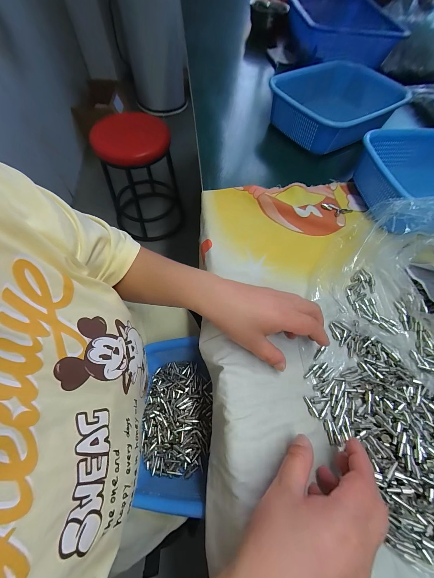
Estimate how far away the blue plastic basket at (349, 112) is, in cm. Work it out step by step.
Edges: (271, 123), (406, 88)
Real span: about 30.1 cm
Span in the image = sqrt((406 - 271)^2 + (123 - 88)^2) = 139 px
Focal length: about 230 px
Depth = focal length * real span / span in the image = 230 * 30.1 / 139 = 49.8 cm
